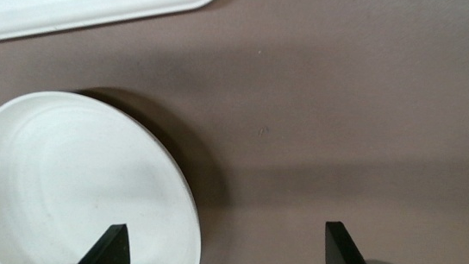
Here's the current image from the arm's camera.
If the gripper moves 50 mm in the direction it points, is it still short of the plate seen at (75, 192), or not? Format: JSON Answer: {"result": true}
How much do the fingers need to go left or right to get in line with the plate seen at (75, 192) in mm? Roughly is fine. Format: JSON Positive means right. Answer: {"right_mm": -132}
